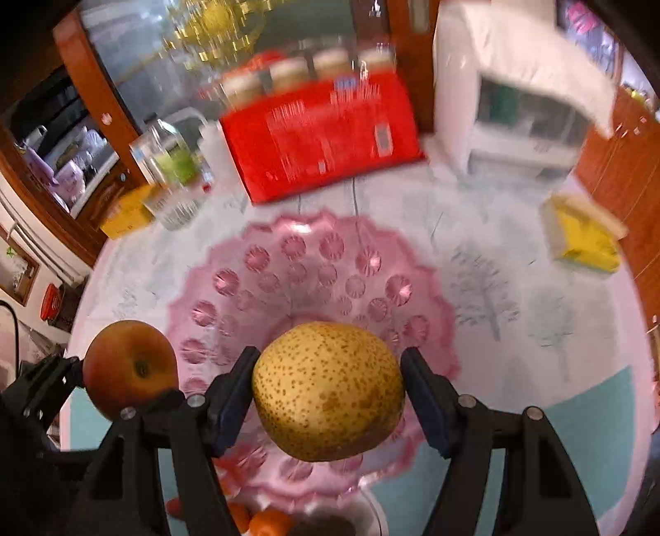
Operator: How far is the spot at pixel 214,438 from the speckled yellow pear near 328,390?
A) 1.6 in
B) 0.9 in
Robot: A
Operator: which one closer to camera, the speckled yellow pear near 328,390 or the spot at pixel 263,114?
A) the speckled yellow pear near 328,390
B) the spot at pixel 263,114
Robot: A
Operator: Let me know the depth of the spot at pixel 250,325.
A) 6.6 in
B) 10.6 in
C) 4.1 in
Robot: B
